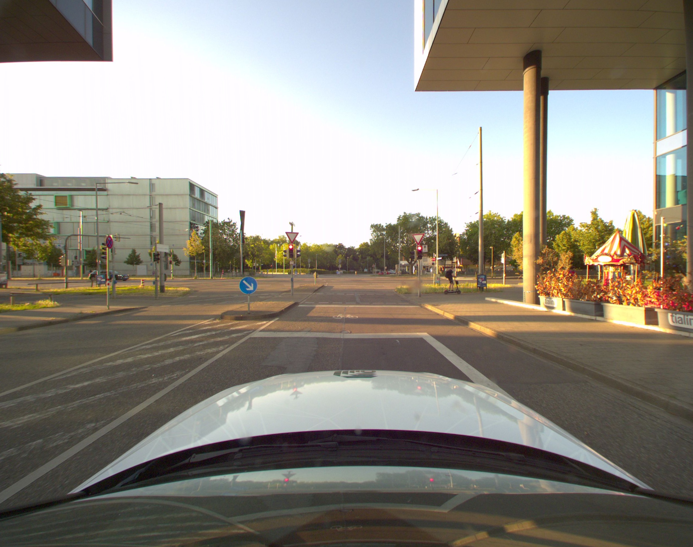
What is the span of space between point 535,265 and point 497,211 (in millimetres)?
68856

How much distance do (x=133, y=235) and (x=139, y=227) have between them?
102 inches

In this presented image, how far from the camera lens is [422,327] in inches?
277

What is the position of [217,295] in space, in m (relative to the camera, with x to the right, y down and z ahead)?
(-9.19, 1.58, 17.86)

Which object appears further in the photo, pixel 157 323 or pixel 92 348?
pixel 157 323

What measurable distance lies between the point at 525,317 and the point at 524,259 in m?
4.85

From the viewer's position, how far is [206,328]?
7.05 metres

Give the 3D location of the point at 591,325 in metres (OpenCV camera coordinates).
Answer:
(6.02, 1.32, 6.51)

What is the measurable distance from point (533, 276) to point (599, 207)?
21133 mm

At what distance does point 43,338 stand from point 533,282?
16174mm

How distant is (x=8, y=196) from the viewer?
2395cm

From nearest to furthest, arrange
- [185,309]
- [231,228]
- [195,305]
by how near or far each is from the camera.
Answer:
[185,309]
[195,305]
[231,228]

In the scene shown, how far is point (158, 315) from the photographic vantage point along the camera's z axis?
9642mm

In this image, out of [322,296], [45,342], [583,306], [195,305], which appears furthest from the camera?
[322,296]

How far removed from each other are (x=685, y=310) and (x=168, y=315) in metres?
14.7

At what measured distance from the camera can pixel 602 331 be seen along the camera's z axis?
19.1 feet

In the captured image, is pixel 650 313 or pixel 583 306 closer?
pixel 650 313

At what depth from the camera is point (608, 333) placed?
5.55 metres

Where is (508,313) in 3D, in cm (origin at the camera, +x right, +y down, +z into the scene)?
(518, 134, 854)

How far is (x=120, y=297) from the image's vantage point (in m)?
16.5

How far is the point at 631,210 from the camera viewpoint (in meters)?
11.3

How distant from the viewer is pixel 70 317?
30.2 feet

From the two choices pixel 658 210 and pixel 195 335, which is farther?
pixel 658 210
